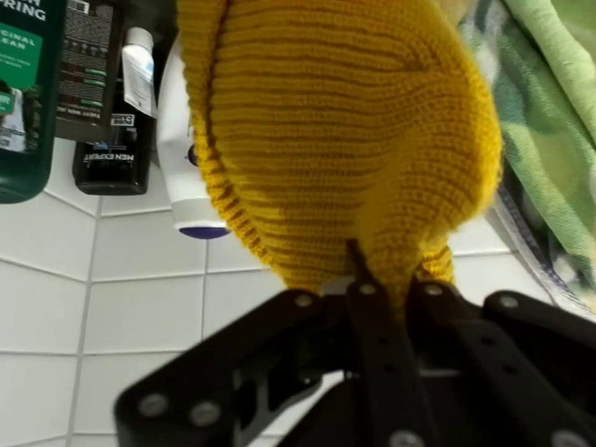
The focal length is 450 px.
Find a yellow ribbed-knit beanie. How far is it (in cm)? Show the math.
Location: (346, 129)
Edges: (197, 154), (500, 154)
Span in the image = 500 − 197 = 303 px
True span ≈ 10.4 cm
Depth = focal length × true span ÷ span in the image = 450 × 10.4 ÷ 303 = 15.4 cm
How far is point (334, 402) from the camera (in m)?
0.088
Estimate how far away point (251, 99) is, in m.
0.158
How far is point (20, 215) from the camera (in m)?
0.394
